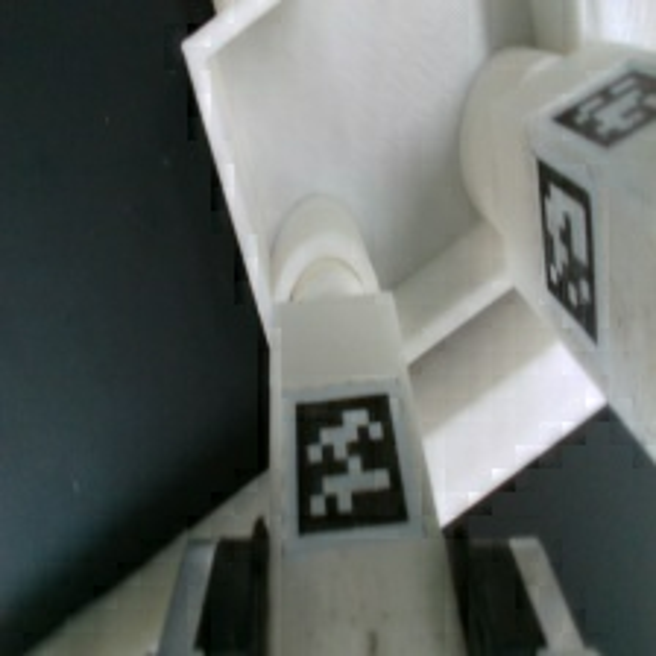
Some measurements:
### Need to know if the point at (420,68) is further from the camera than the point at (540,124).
Yep.

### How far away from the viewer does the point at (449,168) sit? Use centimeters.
Around 15.6 cm.

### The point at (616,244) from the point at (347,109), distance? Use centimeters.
Around 8.0 cm.

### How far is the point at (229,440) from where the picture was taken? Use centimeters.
Maybe 16.7 cm.

